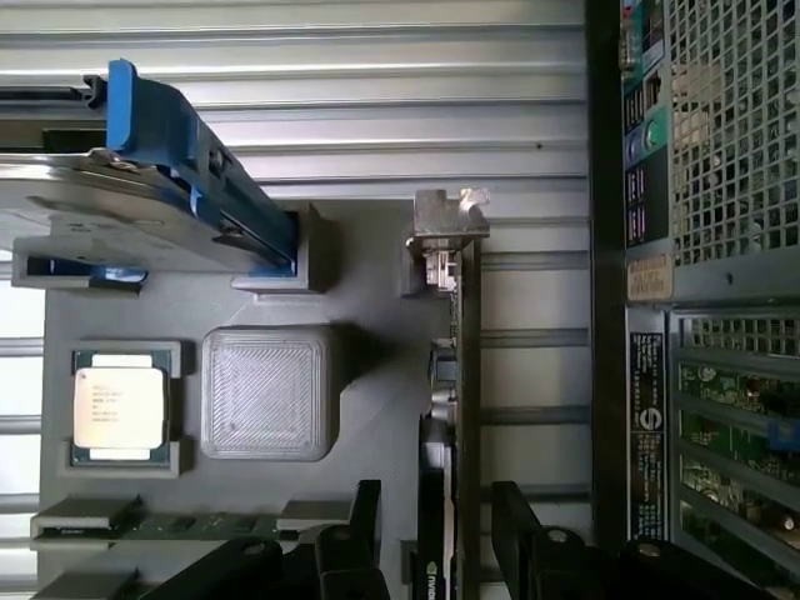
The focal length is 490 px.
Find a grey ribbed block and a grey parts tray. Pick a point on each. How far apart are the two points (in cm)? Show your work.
Grey ribbed block: at (265, 391), depth ≈ 10.4 cm
Grey parts tray: at (375, 289), depth ≈ 24.6 cm
Gap in the image plane ≈ 3.1 cm
Depth gap = 24.6 - 10.4 = 14.2 cm
Straight-line distance = √(gap in the image plane² + depth gap²) = √(3.1² + 14.2²) = 14.5 cm
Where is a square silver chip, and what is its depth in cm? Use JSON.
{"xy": [120, 405], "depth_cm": 22.9}
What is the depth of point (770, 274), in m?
0.141
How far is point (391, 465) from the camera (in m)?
0.242
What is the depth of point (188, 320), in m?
0.244
